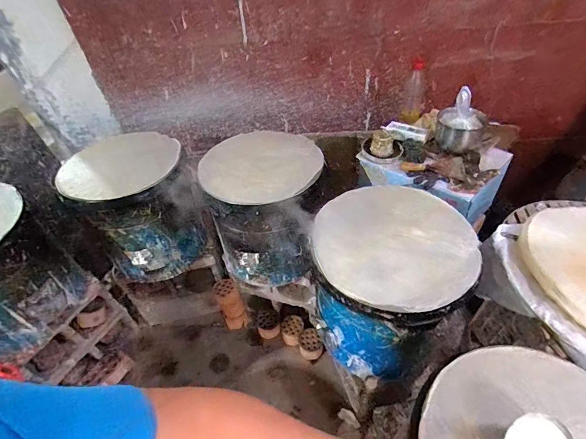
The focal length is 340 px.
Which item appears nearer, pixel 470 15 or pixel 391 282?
pixel 391 282

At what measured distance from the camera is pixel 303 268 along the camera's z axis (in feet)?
3.57

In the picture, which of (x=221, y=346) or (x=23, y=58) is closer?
(x=23, y=58)

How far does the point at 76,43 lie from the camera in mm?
1022

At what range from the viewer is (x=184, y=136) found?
4.533 feet

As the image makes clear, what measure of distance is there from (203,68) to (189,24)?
188 mm

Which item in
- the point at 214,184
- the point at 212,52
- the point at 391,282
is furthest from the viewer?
the point at 212,52

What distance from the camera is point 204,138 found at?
4.589 feet

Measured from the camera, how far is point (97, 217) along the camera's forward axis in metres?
0.95

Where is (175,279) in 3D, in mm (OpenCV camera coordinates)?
(-456, 235, 1306)

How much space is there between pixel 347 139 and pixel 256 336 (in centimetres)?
91.8

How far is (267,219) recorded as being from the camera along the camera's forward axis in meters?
0.90

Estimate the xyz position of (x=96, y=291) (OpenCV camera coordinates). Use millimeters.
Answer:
(-698, 256, 1187)

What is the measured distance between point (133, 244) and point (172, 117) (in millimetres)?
564

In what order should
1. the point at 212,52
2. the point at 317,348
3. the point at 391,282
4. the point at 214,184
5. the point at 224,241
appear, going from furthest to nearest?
the point at 317,348, the point at 212,52, the point at 224,241, the point at 214,184, the point at 391,282

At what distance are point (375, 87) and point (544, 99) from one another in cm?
63.6

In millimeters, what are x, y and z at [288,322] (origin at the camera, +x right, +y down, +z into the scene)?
(-19, 431, 1395)

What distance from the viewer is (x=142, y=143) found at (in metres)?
1.08

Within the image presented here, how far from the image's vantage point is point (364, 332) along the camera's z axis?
74.9 centimetres

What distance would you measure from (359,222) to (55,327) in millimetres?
982

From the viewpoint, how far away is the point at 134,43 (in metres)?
1.05

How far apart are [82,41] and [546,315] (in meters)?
1.43

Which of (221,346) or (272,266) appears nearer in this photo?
(272,266)
